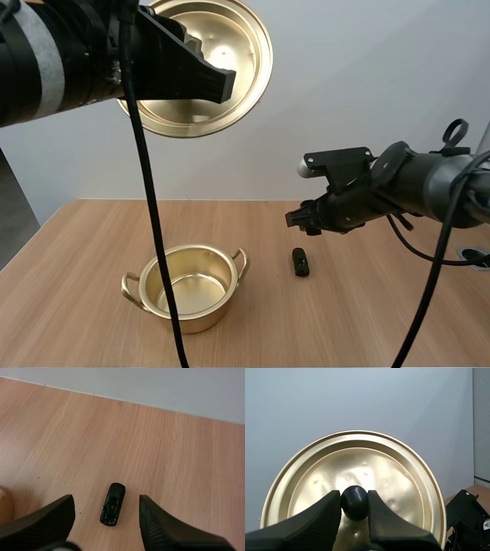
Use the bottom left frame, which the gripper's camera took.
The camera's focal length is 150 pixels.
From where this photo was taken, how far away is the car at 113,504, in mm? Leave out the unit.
230
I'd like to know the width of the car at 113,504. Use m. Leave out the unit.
0.027
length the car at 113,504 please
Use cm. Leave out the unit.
6.7
